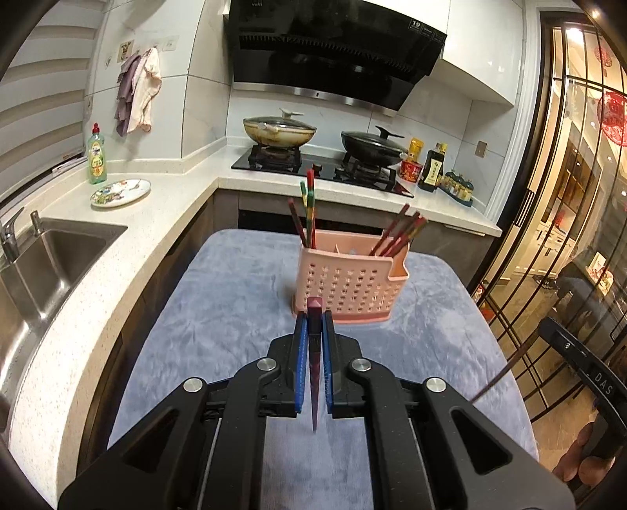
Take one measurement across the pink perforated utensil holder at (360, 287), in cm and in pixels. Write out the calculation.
Actual span ≈ 15.7 cm
Edge pixels: (346, 322), (358, 233)
Apparent span = sqrt((358 - 346)^2 + (322 - 233)^2) = 90 px
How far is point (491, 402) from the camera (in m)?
0.283
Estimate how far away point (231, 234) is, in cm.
60.2
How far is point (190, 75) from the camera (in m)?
0.553
